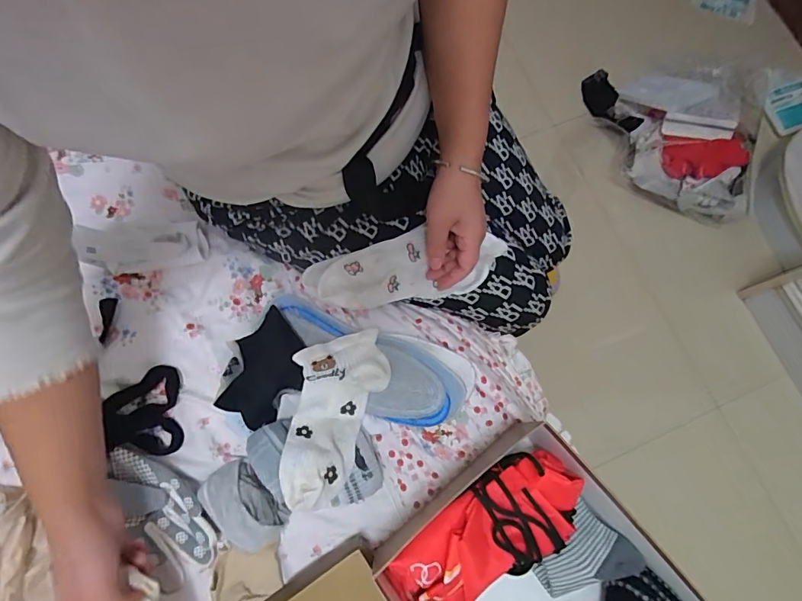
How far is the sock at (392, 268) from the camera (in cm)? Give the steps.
Endpoints: (302, 279), (508, 249)
Real size ≈ 23.9 cm
Size in the image = √((508 − 302)² + (279 − 249)²) = 208 px
Focal length ≈ 450 px
Depth = focal length × real size ÷ size in the image = 450 × 23.9 ÷ 208 = 51.7 cm
